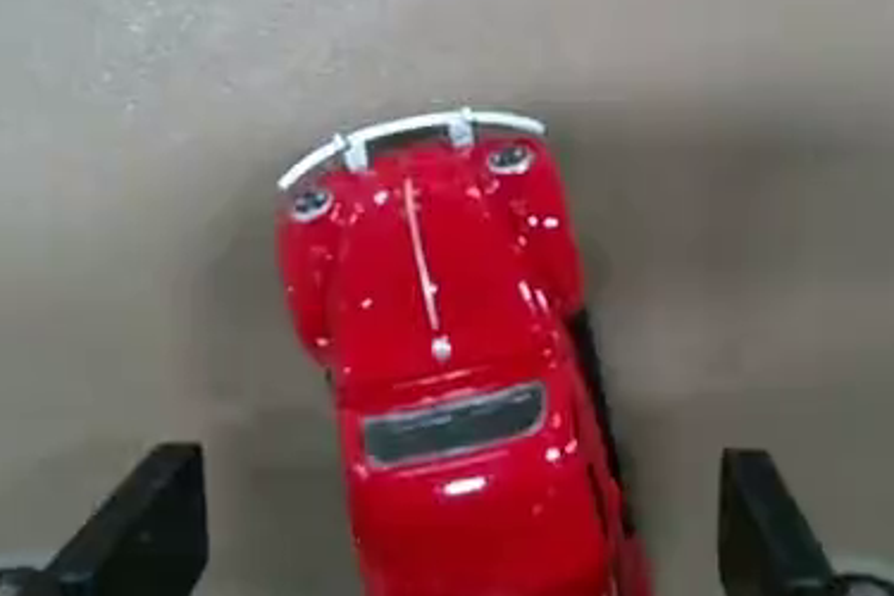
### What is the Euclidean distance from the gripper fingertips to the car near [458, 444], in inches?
1.3 in

